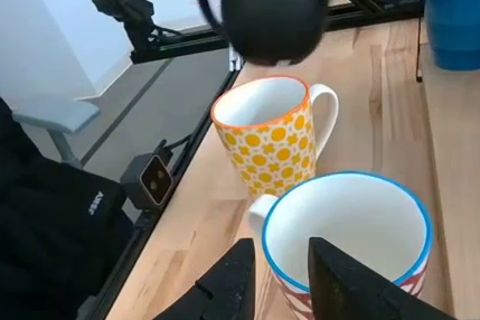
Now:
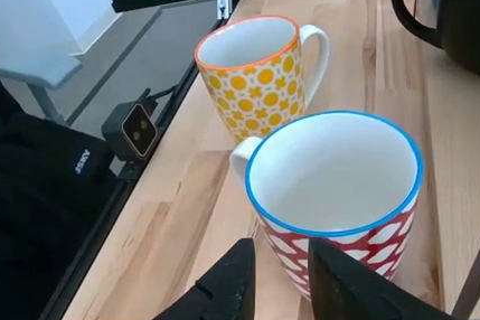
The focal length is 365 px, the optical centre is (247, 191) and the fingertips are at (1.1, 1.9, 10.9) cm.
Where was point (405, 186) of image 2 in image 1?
[415, 248]
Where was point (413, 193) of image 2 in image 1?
[423, 255]
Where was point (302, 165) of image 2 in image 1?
[315, 223]
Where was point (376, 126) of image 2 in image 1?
[385, 188]
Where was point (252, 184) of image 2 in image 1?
[268, 242]
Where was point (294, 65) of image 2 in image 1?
[305, 123]
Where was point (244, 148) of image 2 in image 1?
[260, 205]
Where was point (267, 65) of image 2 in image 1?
[280, 124]
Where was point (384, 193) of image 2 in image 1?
[395, 253]
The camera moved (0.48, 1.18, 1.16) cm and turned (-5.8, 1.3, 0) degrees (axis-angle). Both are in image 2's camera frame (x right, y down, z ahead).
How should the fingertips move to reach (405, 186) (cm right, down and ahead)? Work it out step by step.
Match in image 1: (415, 248)
Lens distortion: small
Corrected for the turn = (415, 248) rotated by (5.8, -1.3, 0) degrees = (403, 210)
Parallax in y = 210 - 186 = 24 px
Pixels from centre = 210 - 191 = 19 px
Depth = (focal length × move down - pixels from centre × move ahead) / parallax = (365 × 1.18 - 19 × 1.16) / 24 = (430.7 - 22.04) / 24 = 408.66 / 24 = 17.0 cm
Right of the camera = (x - centre x) × depth / focal length = (405 - 247) × 17.0 / 365 = 7.4 cm
Down from the camera = (y - centre y) × depth / focal length = (186 - 191) × 17.0 / 365 = -0.2 cm
Offset = (right, down, depth) - fingertips = (7.4, -0.2, 17.0) - (1.1, 1.9, 10.9) = (6.3, -2.1, 6.1) cm
If I closed now, would that point be between the fingertips? no
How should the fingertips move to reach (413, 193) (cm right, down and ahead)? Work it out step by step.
Match in image 1: (423, 255)
Lens distortion: small
Corrected for the turn = (423, 255) rotated by (5.8, -1.3, 0) degrees = (411, 217)
Parallax in y = 217 - 193 = 24 px
Pixels from centre = 217 - 191 = 26 px
Depth = (focal length × move down - pixels from centre × move ahead) / parallax = (365 × 1.18 - 26 × 1.16) / 24 = (430.7 - 30.16) / 24 = 400.54 / 24 = 16.7 cm
Right of the camera = (x - centre x) × depth / focal length = (413 - 247) × 16.7 / 365 = 7.6 cm
Down from the camera = (y - centre y) × depth / focal length = (193 - 191) × 16.7 / 365 = 0.1 cm
Offset = (right, down, depth) - fingertips = (7.6, 0.1, 16.7) - (1.1, 1.9, 10.9) = (6.5, -1.8, 5.8) cm
If I closed now, would that point be between the fingertips? no
